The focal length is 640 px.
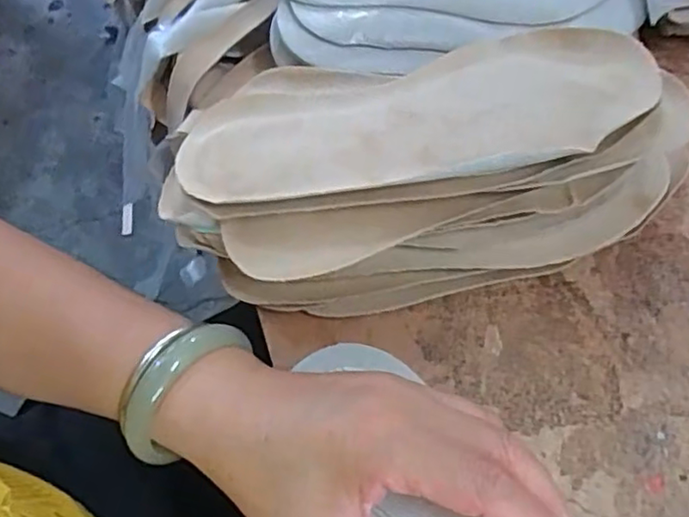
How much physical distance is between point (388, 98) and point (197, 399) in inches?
7.14

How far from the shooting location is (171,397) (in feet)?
0.882

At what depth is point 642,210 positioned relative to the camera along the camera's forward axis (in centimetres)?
33.3

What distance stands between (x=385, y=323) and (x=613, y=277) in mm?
125

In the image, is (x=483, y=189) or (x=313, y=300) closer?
(x=483, y=189)

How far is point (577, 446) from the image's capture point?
0.967 ft

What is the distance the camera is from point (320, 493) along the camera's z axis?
24.0 cm

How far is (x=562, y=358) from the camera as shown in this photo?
318mm

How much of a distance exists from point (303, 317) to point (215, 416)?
91mm

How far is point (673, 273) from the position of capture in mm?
341

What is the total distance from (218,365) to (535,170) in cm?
16.9

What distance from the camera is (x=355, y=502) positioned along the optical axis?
9.33 inches

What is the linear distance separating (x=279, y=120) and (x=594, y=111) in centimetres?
15.8

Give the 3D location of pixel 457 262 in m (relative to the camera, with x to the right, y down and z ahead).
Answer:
(0.057, 0.002, 0.320)

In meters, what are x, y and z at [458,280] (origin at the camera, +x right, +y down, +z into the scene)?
(0.058, 0.011, 0.326)

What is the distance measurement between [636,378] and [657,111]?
132 millimetres

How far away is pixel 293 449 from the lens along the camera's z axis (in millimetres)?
240

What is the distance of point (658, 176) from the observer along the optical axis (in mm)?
347

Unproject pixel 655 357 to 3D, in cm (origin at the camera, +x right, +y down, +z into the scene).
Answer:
(15.3, 4.9, 31.6)
